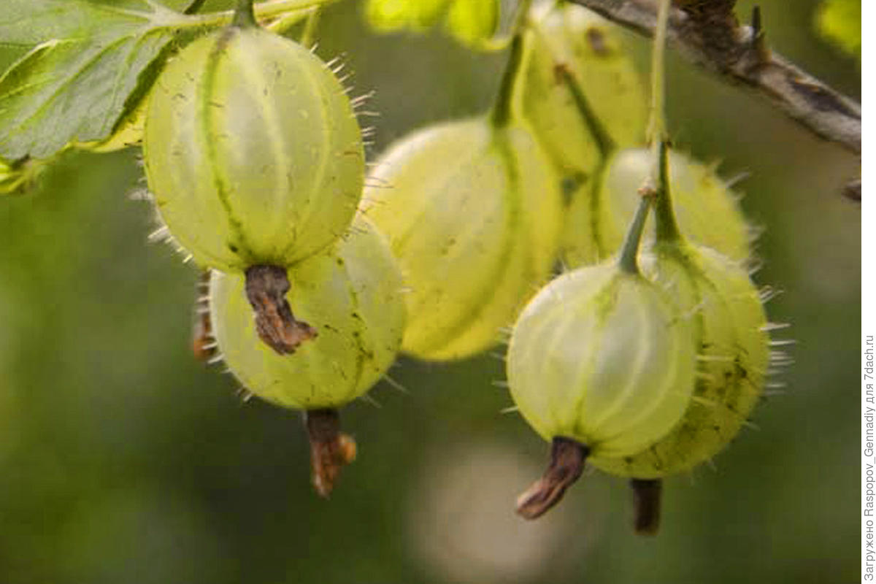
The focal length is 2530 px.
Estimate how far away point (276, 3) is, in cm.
21.0
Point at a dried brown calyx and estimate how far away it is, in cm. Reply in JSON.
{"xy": [275, 309], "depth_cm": 19.3}
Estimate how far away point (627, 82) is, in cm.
25.2
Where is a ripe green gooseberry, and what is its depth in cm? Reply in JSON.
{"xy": [598, 368], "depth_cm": 19.6}
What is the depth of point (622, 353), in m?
0.196
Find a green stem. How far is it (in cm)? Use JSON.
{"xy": [664, 197], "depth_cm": 20.9}
